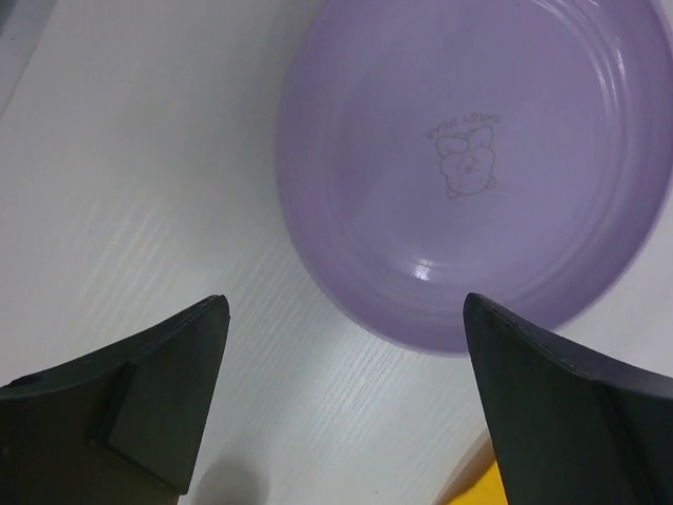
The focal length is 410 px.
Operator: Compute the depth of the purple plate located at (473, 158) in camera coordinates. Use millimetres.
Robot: 210 millimeters
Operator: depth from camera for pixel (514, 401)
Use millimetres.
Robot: 104 millimeters
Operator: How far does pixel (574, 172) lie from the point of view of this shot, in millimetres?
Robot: 220 millimeters
